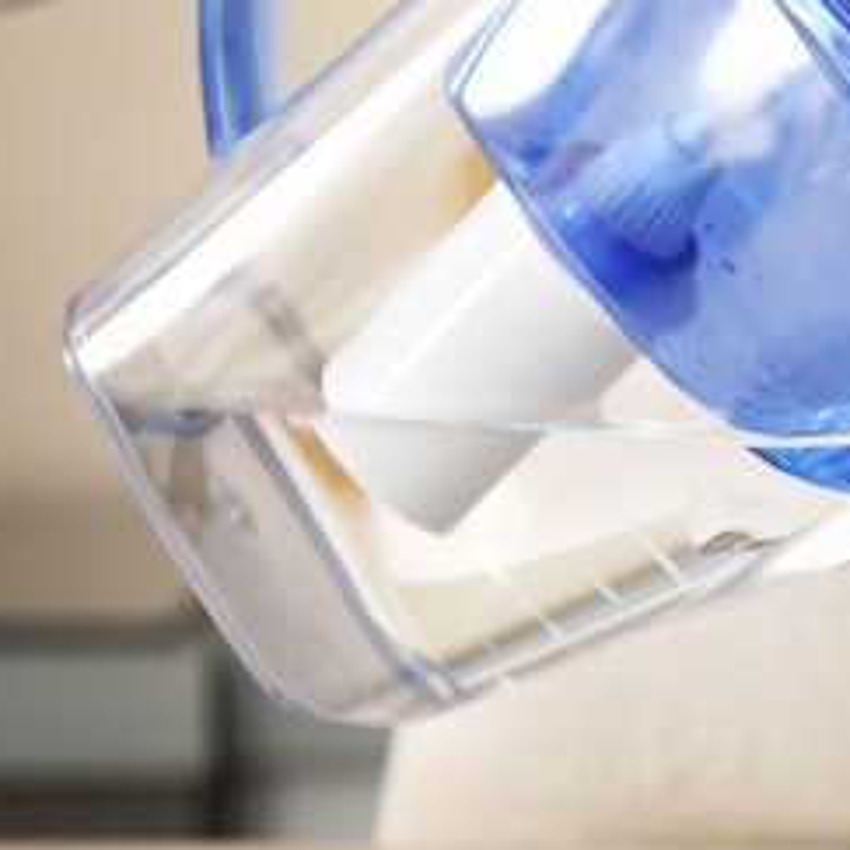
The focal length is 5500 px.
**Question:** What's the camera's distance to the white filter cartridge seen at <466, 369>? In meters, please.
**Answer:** 1.394 m.

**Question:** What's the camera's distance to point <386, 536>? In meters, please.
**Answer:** 1.429 m.

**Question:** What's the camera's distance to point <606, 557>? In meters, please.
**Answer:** 1.429 m.

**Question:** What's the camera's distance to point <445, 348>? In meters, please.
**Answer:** 1.395 m.

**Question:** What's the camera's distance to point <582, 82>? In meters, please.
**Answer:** 1.383 m.

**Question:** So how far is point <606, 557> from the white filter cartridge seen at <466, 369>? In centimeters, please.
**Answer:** 6.9 cm.

